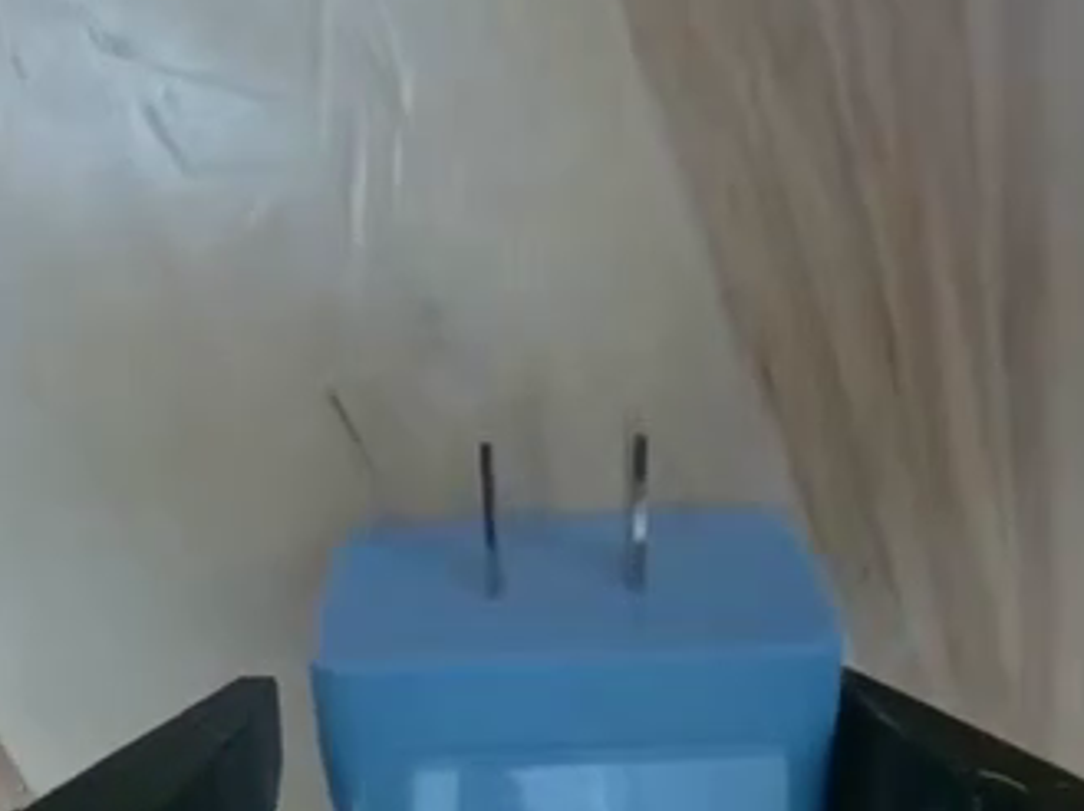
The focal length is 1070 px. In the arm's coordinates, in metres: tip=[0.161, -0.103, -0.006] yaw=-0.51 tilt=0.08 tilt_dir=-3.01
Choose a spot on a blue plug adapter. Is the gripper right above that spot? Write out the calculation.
Blue plug adapter: pixel (568, 786)
Going straight down, the gripper lands at: (550, 710)
Gap right in the image ≈ 0.001 m
Gap up in the image ≈ 0.002 m
Image right, in the arm's axes = (cos(yaw), sin(yaw)) = (cos(-0.51), sin(-0.51)) = (0.873, -0.488)
Image up, in the arm's axes = (-sin(yaw), cos(yaw)) = (0.488, 0.873)
Move = gap right × image right + gap up × image up = 0.001 × (0.873, -0.488) + 0.002 × (0.488, 0.873) = (0.002, 0.001) m
Goal = tip + move = (0.161, -0.103) + (0.002, 0.001) = (0.163, -0.102) m
Length of the move = √(0.002² + 0.001²) = 0.002 m
Lined up (within 0.02 m)? 0.002 < 0.02, so yes
